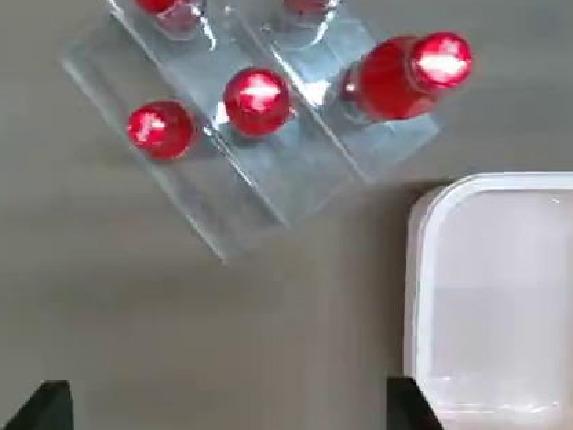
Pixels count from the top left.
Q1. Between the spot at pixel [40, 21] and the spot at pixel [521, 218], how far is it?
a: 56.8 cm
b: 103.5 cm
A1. a

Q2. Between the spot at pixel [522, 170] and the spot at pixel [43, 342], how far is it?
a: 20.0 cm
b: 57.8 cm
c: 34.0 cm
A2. b

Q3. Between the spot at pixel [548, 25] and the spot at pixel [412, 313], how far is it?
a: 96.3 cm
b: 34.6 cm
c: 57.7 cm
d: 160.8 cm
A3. b

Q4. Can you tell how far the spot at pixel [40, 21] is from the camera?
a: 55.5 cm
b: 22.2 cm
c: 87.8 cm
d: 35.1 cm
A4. a

